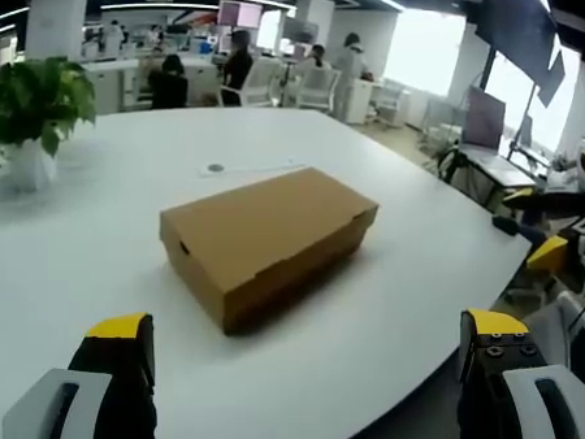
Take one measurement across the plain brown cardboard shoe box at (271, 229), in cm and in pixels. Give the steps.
Physical span ≈ 18.3 cm
Edge pixels: (257, 183), (293, 301)
Span in pixels = √((293 − 257)² + (301 − 183)²) = 123 px
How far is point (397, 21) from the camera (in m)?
4.881
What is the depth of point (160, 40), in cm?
485.7
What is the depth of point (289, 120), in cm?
114.0
